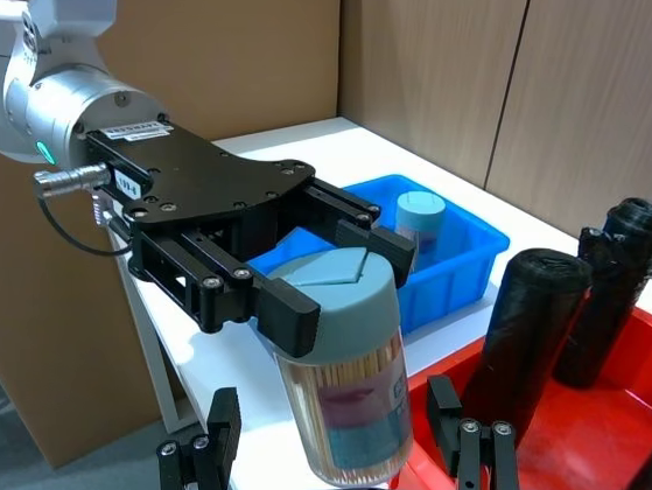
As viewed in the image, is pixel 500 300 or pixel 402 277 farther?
pixel 500 300

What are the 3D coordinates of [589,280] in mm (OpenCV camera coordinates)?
(140, 19, 243)

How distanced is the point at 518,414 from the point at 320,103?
745 mm

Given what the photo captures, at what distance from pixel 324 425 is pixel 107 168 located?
0.14m

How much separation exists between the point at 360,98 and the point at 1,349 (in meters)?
0.78

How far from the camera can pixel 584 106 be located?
1.749ft

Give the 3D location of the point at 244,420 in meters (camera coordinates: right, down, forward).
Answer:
(-0.063, 0.136, 0.353)

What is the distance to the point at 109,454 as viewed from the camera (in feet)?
3.26

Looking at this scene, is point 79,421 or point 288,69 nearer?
point 288,69

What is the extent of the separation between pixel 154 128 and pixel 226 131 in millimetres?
636

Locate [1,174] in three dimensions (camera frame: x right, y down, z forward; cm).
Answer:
(-45.7, -10.0, 63.9)

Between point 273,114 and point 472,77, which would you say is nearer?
point 472,77

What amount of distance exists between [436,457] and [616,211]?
216 millimetres

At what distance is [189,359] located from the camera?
15.69 inches

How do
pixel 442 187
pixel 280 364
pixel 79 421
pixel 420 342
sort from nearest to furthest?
1. pixel 280 364
2. pixel 420 342
3. pixel 442 187
4. pixel 79 421

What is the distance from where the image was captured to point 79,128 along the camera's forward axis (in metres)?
0.21

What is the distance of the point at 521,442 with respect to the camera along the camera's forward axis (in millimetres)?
339

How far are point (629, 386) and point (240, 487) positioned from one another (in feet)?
1.05

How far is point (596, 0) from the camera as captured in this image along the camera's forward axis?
19.38 inches

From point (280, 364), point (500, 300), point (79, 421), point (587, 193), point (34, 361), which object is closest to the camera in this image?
point (280, 364)

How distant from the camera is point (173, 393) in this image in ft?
3.37

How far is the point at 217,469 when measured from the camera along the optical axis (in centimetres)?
13.0

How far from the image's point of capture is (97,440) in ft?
3.26
